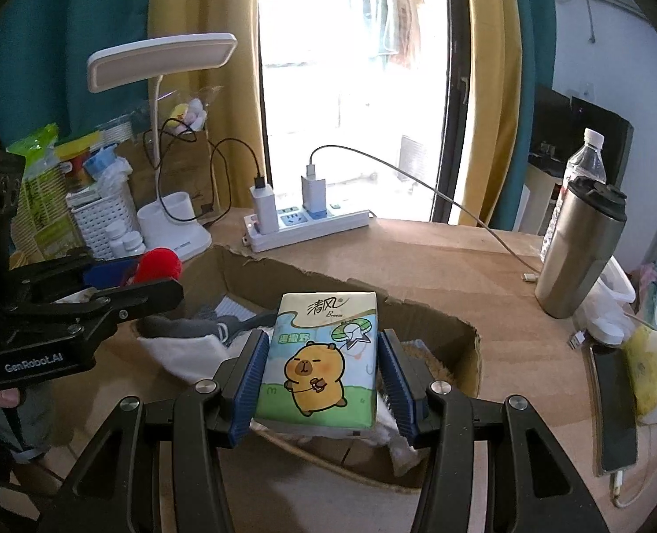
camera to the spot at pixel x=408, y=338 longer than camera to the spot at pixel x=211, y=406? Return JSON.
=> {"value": true}
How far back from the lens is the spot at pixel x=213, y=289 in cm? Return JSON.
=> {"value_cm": 27.6}
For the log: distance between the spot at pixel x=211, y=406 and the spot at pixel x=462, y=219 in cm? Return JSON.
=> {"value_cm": 102.1}
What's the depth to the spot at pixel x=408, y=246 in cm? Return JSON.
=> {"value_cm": 38.1}
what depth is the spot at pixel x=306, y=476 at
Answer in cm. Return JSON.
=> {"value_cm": 15.5}
